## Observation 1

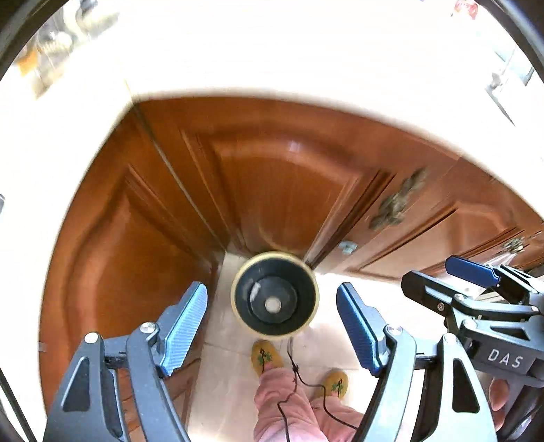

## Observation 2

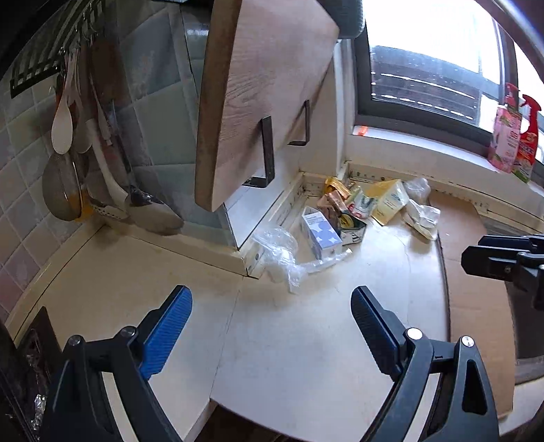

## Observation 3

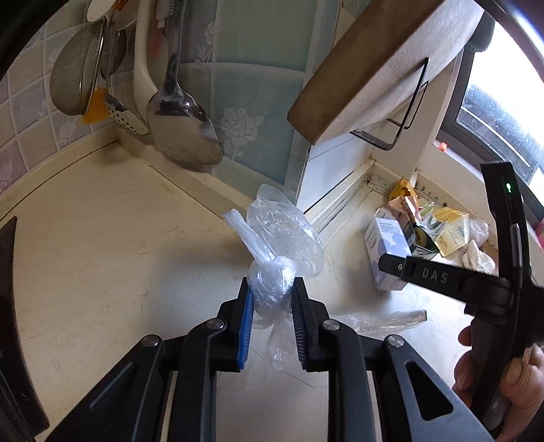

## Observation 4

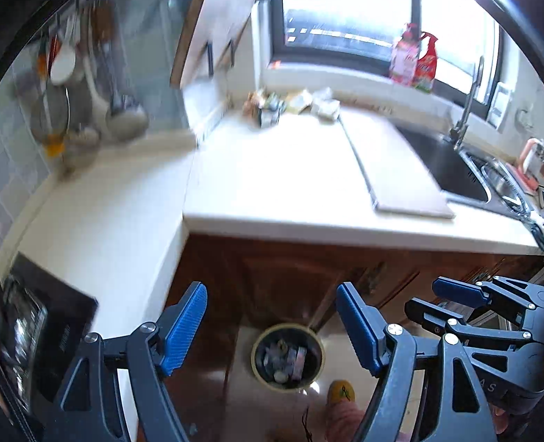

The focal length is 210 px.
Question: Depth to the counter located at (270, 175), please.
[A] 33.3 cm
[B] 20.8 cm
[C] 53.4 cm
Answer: A

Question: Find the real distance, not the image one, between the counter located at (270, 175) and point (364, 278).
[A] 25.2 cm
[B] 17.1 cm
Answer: A

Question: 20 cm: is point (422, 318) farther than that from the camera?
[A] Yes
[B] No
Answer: B

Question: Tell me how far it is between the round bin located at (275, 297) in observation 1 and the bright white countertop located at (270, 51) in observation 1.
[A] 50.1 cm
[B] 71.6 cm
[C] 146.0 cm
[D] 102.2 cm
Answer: B

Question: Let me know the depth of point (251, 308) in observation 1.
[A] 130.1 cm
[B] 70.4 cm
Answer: B

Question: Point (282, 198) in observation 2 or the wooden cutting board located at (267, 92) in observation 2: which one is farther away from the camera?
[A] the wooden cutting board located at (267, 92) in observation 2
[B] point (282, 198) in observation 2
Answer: B

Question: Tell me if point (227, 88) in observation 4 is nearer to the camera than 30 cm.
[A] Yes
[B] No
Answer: B

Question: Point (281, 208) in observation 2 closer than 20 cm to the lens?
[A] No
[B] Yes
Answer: A

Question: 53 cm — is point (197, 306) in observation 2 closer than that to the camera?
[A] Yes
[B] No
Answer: A

